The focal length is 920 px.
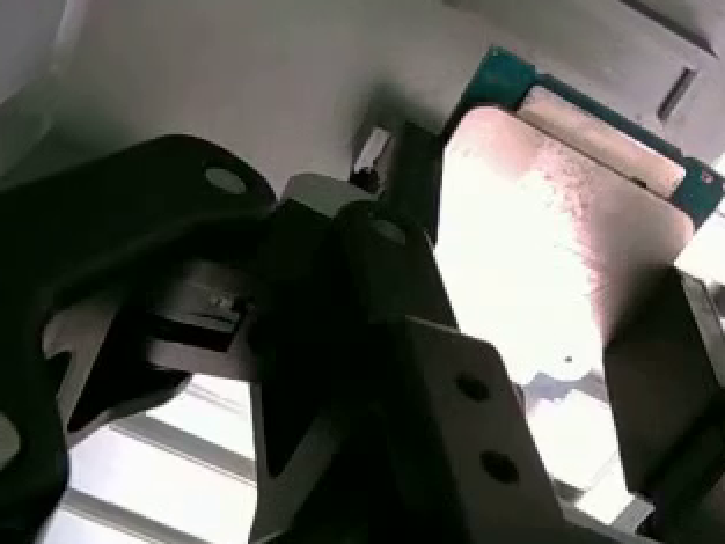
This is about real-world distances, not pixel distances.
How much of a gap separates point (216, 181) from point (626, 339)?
77mm

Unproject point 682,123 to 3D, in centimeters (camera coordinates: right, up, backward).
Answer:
(7.3, 3.4, -20.2)

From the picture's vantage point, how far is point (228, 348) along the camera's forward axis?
112 millimetres

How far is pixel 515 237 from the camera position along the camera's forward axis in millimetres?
147

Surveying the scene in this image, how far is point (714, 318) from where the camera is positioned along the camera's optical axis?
0.14 metres

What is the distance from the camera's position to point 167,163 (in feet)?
0.37

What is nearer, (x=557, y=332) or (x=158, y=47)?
(x=557, y=332)

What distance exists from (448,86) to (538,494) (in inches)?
5.53

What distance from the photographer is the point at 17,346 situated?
81 millimetres

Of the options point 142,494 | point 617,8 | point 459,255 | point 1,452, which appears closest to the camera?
point 1,452

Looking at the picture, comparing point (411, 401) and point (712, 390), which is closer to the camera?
point (411, 401)

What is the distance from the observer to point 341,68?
208mm

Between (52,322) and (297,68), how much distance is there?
0.13 meters

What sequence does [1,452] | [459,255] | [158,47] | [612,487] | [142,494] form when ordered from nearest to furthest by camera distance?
[1,452]
[459,255]
[158,47]
[612,487]
[142,494]

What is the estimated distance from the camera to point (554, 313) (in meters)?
0.15

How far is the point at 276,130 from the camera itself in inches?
8.58

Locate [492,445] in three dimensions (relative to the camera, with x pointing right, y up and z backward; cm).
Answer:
(1.2, -1.6, -8.3)

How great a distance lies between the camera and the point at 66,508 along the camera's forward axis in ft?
0.98

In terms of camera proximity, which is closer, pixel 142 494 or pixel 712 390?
pixel 712 390

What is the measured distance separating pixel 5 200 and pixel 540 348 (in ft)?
0.30

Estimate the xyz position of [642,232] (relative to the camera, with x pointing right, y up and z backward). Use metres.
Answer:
(0.046, 0.006, -0.145)

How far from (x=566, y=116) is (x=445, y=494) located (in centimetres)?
8.0
